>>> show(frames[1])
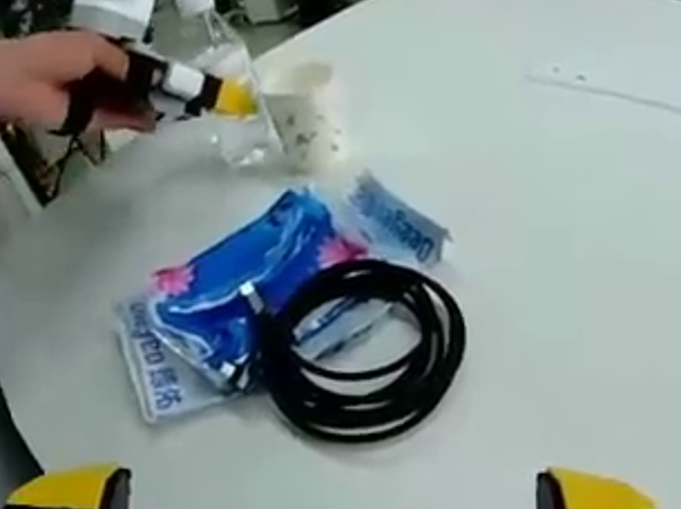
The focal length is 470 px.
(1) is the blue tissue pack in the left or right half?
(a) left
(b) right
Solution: a
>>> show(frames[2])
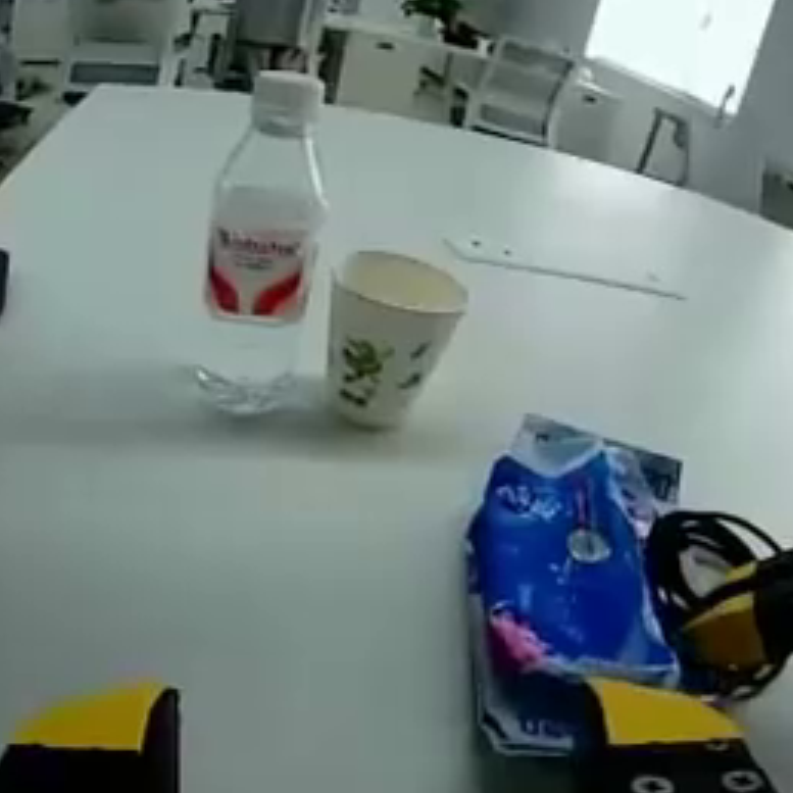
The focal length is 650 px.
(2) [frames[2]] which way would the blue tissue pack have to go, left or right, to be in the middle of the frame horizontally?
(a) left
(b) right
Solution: a
